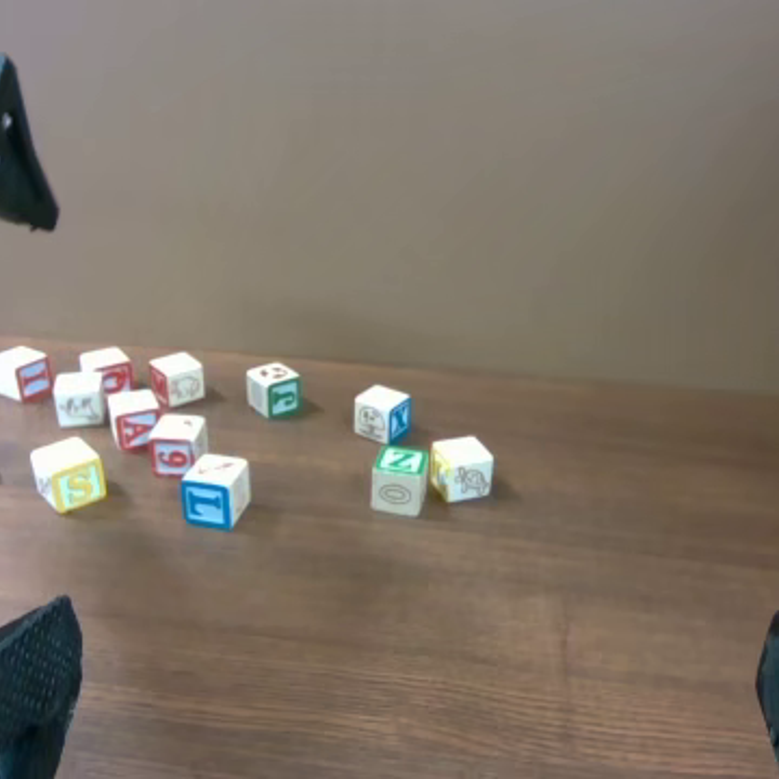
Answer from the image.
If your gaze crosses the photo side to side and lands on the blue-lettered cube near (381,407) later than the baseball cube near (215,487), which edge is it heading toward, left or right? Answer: Right
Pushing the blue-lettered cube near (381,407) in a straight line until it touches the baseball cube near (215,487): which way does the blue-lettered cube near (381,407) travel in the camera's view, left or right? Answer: Left
